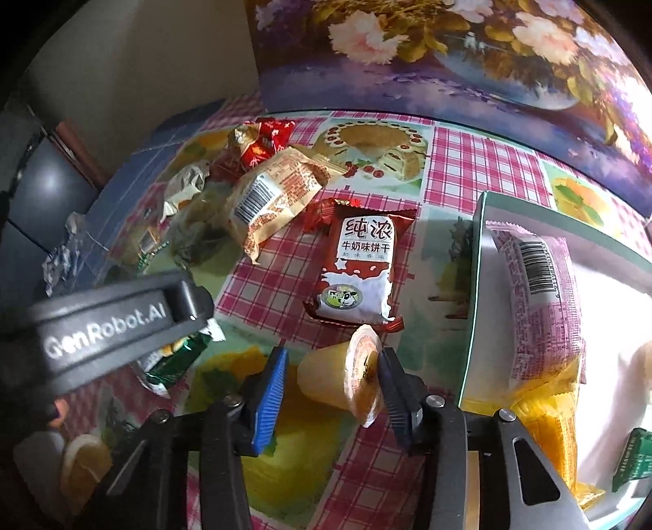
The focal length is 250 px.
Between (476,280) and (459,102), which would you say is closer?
(476,280)

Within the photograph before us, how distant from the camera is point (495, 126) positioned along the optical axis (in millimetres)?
186

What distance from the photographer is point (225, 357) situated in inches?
6.11

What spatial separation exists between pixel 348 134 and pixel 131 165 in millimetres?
488

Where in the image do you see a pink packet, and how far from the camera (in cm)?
[538, 294], 9.6 cm

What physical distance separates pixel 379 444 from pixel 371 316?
72 mm

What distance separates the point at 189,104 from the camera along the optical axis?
0.411 meters

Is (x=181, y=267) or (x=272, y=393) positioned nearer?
(x=272, y=393)

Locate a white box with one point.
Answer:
[481,285]

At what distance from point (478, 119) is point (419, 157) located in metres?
0.104

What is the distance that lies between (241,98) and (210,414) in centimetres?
49.6

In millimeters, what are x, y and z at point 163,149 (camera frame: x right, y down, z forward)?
(-316, -261, 343)

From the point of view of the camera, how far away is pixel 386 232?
5.57 inches

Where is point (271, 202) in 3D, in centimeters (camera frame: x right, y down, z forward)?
(-4.1, -5.9, 16.5)

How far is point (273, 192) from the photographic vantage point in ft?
0.545

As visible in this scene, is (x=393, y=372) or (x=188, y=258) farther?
(x=188, y=258)

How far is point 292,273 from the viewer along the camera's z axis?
17.1 cm

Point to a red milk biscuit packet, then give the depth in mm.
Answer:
(359, 269), 134 mm

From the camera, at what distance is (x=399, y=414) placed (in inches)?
2.91

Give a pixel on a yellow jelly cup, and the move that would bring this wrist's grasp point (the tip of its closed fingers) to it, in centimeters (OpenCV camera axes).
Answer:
(340, 377), offset (0.3, 0.1, -3.2)

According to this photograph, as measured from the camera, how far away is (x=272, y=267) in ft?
0.578
